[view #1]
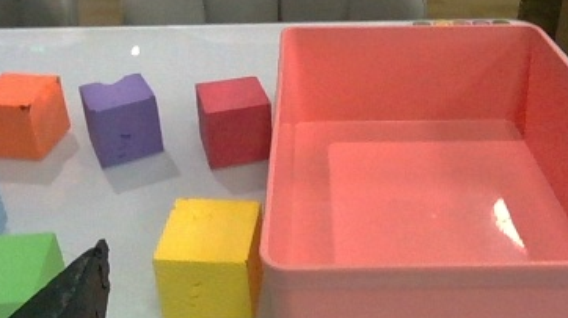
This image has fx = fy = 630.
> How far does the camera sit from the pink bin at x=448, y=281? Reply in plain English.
The pink bin at x=448, y=281 is at a depth of 326 mm.
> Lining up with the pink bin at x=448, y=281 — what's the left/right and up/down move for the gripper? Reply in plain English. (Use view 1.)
The sideways and vertical offset from the gripper's axis to the pink bin at x=448, y=281 is 73 mm right and 168 mm down.
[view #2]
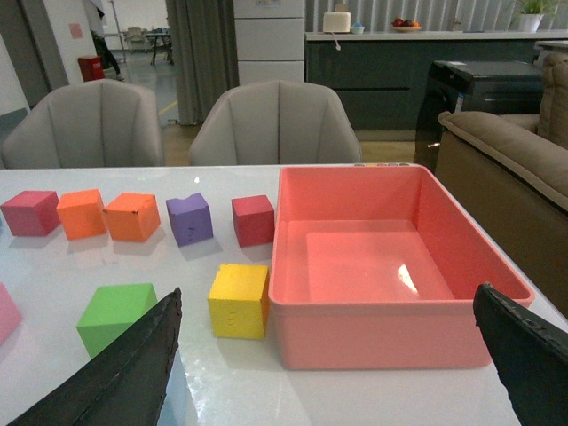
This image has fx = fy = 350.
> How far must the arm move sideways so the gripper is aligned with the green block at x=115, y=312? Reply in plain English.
Lining my fingers up with the green block at x=115, y=312 takes a sideways move of 186 mm left.
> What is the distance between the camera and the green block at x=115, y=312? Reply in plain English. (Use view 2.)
Relative to the camera, the green block at x=115, y=312 sits at a depth of 368 mm.
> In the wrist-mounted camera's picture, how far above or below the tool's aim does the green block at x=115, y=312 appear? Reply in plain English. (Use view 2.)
The up/down offset of the green block at x=115, y=312 from the tool axis, in the gripper's frame, is 201 mm down.
